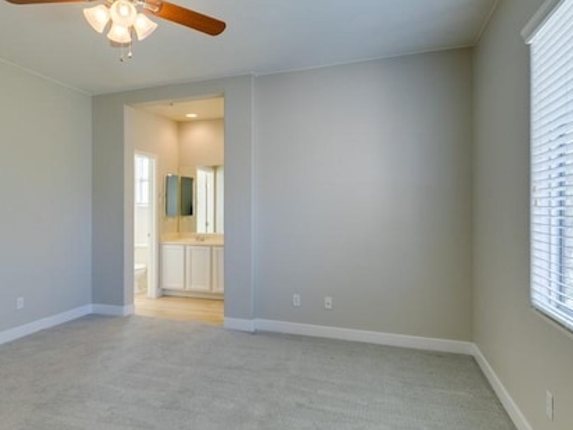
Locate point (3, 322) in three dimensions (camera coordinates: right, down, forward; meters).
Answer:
(-2.81, 1.07, 3.75)

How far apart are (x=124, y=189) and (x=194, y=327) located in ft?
6.25

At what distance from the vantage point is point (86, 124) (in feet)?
16.1

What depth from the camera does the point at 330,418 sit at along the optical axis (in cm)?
272

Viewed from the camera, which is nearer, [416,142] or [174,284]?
[416,142]

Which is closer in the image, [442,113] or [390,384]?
[390,384]

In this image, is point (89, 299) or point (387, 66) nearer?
point (387, 66)

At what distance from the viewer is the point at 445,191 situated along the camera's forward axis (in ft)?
13.5

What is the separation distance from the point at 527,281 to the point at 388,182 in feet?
5.99

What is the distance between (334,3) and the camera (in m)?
3.00

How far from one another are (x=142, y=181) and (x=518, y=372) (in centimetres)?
555

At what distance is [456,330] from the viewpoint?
413cm

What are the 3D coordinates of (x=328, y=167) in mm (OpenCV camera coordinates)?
(411, -492, 4385)

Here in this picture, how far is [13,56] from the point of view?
359 cm

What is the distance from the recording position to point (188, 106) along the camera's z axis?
18.5ft

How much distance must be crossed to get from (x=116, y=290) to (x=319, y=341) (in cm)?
256

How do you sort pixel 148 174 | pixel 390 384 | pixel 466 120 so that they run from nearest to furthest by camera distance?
1. pixel 390 384
2. pixel 466 120
3. pixel 148 174

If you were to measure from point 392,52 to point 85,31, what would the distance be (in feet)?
9.13

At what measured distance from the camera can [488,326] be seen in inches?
138

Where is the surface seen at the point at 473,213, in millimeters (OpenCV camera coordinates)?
(1639, -17, 4013)

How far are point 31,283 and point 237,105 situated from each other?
2.96 metres

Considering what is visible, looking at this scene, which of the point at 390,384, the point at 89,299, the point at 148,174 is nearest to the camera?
the point at 390,384

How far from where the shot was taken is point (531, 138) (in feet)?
8.32
